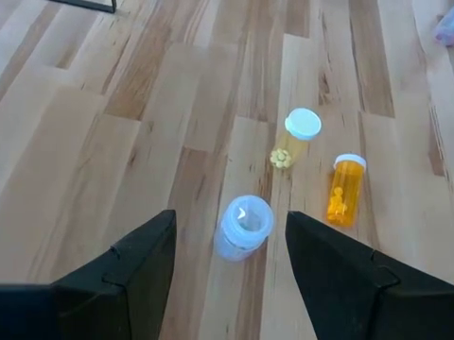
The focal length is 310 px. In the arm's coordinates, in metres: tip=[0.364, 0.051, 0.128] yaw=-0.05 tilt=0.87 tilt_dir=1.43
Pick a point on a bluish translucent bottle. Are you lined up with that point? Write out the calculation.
Bluish translucent bottle: pixel (244, 227)
Going straight down, the gripper lands at: (203, 289)
Gap right in the picture ~ 0.021 m
Gap up in the picture ~ 0.031 m
Picture right, in the arm's axes = (cos(yaw), sin(yaw)) = (cos(-0.05), sin(-0.05)) = (0.999, -0.050)
Picture up, in the arm's axes = (-sin(yaw), cos(yaw)) = (0.050, 0.999)
Move = gap right * picture right + gap up * picture up = 0.021 * (0.999, -0.050) + 0.031 * (0.050, 0.999) = (0.023, 0.030) m
Goal = tip + move = (0.364, 0.051) + (0.023, 0.030) = (0.387, 0.081) m
Length of the move = sqrt(0.023**2 + 0.030**2) = 0.038 m
Lined up (within 0.02 m)? 0.038 >= 0.02, so no
